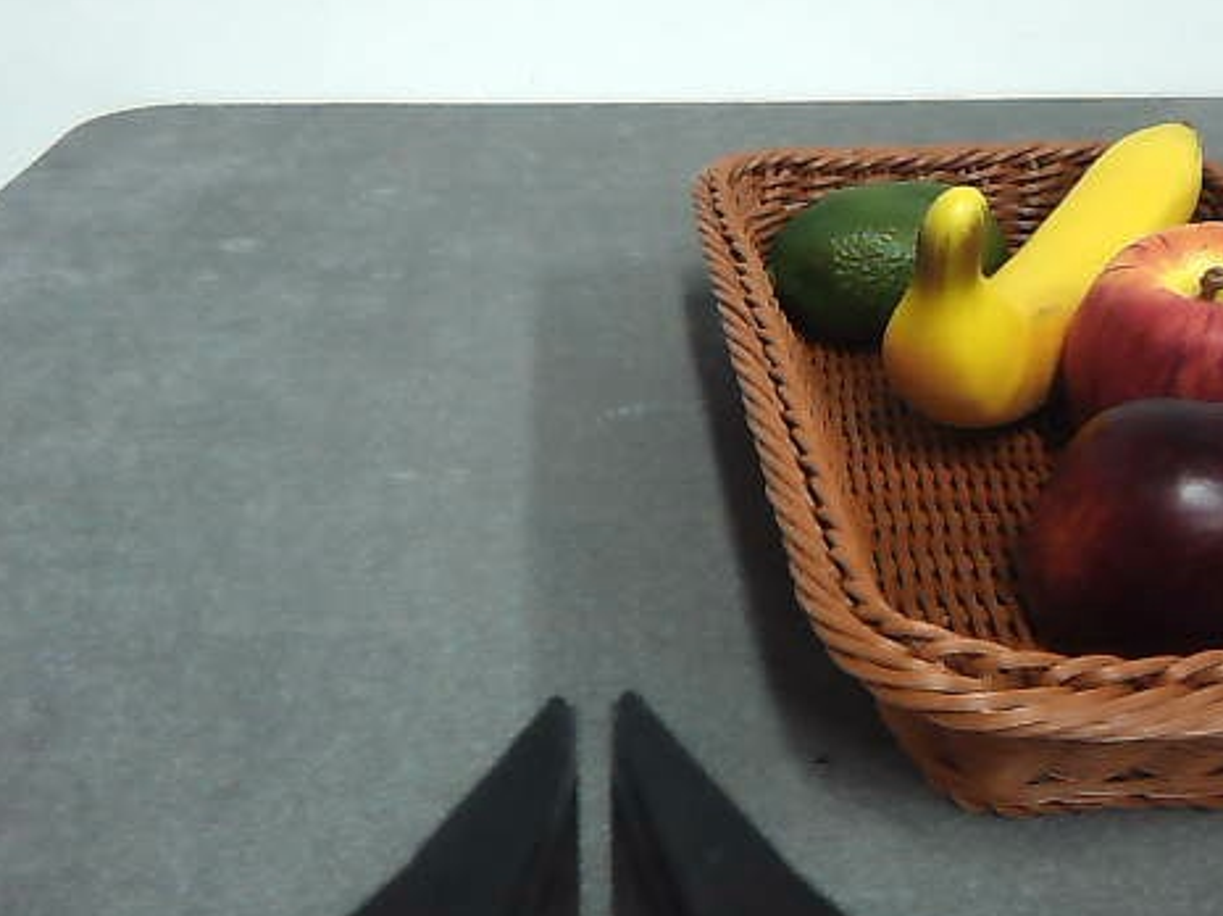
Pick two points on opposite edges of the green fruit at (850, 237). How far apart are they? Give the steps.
Real span ~ 5.4 cm
Edges: (813, 332), (871, 185)
Apparent span = sqrt((871 - 813)**2 + (332 - 185)**2) = 158 px
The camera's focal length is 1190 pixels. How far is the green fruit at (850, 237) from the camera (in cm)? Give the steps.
Depth = focal length * real span / apparent span = 1190 * 5.4 / 158 = 40.7 cm
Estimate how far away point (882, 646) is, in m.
0.219
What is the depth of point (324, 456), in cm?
38.6
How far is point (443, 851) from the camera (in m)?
0.090
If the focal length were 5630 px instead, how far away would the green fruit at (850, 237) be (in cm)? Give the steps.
Depth = focal length * real span / apparent span = 5630 * 5.4 / 158 = 192.4 cm
